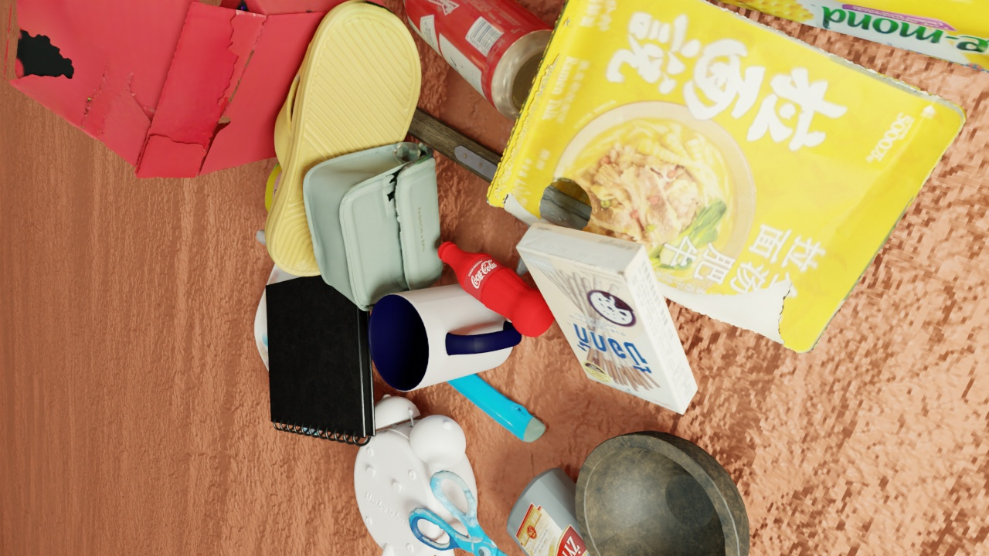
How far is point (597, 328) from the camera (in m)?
0.45
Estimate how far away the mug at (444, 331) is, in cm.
58.2
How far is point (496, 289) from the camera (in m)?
0.55
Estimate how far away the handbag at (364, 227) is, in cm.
60.4
